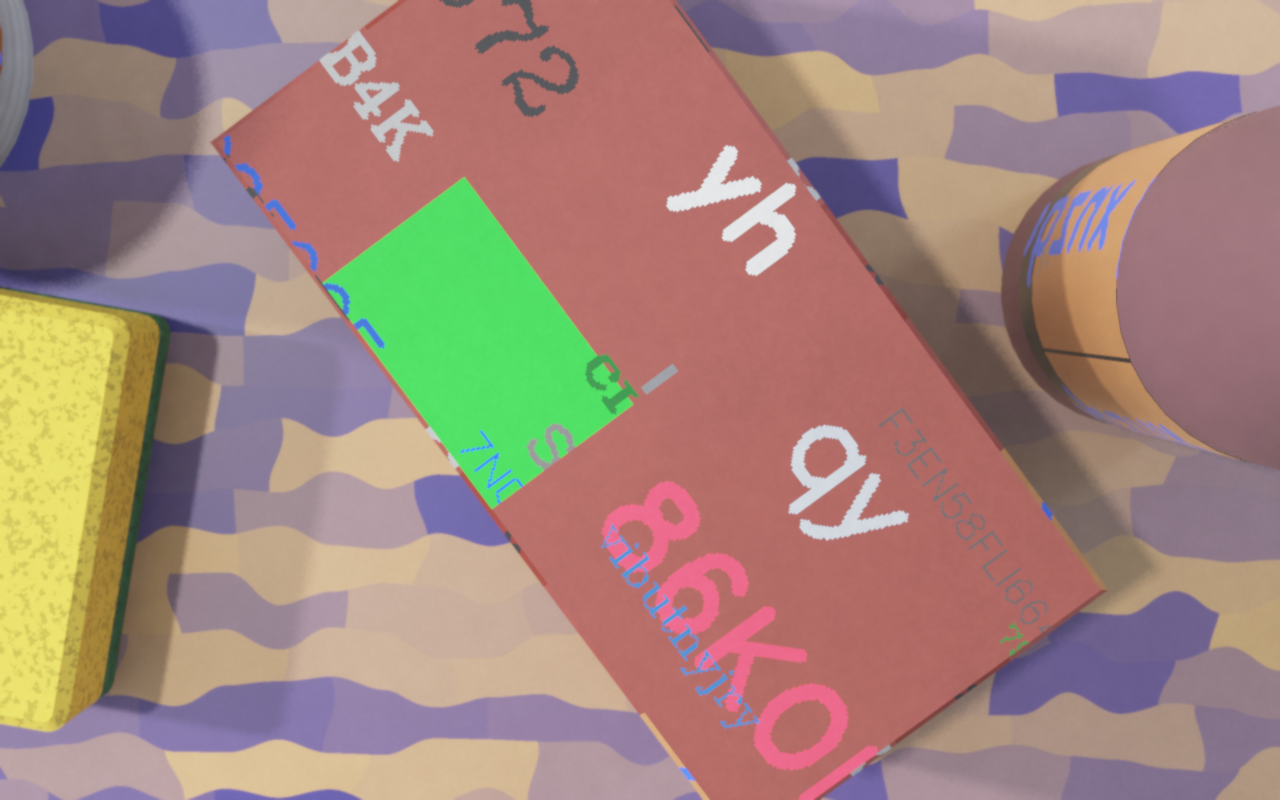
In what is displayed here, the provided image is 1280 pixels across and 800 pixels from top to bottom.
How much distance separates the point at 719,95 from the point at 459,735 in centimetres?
13.2

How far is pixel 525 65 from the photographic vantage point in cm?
23.2

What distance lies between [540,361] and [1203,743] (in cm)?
15.0

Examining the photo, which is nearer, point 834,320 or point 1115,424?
point 834,320

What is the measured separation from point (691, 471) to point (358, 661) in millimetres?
101

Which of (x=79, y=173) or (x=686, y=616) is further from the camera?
(x=79, y=173)

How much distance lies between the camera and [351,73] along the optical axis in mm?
232

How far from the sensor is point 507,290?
23.3 centimetres

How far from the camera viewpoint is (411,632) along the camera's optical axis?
0.311 metres

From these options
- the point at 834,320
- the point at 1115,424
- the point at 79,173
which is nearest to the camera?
the point at 834,320

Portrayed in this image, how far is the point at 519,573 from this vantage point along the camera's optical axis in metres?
0.310

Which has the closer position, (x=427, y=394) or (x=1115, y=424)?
(x=427, y=394)

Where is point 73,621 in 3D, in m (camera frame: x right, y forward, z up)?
(-0.089, 0.284, -0.035)

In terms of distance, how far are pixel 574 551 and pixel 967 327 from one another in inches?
4.03

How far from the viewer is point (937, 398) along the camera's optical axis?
23.4cm

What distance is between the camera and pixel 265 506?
1.016 ft

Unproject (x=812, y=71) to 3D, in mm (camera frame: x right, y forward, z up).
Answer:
(29, 306, 55)

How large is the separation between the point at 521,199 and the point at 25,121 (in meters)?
0.117

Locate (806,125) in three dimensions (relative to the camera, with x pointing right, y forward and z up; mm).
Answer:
(28, 306, 46)

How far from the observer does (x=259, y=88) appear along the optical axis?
0.306 metres

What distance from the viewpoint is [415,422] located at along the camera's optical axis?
0.309 m

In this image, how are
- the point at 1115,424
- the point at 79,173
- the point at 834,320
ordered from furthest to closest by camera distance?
the point at 79,173 > the point at 1115,424 > the point at 834,320
